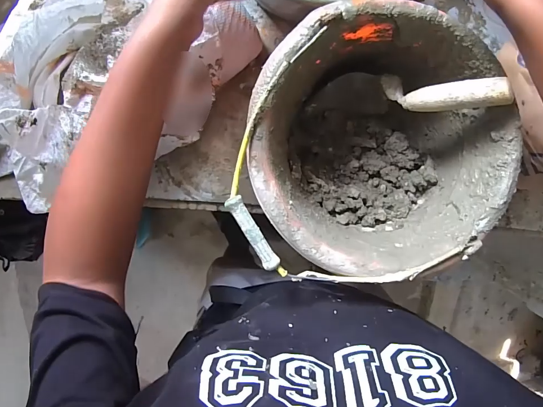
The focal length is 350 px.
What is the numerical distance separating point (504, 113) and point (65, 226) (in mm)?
450

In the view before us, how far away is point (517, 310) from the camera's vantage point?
1.490 meters

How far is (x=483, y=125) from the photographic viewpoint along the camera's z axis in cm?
34.7

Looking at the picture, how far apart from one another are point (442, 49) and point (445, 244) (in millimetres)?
220

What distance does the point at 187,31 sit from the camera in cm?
27.3

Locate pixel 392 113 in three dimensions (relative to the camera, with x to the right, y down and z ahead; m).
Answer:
(0.168, -0.131, 0.462)

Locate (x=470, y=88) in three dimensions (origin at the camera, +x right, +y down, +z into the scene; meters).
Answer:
(0.202, -0.127, 0.307)

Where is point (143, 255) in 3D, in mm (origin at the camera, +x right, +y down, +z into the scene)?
(-552, 209, 1406)

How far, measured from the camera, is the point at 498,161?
32.7 centimetres

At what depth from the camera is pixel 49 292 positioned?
0.250 metres

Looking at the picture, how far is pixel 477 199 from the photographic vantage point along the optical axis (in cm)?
34.5

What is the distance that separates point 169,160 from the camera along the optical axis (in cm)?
49.6

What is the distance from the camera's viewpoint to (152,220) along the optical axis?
1.381 meters

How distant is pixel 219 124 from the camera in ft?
1.608

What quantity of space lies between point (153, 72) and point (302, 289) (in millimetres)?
269
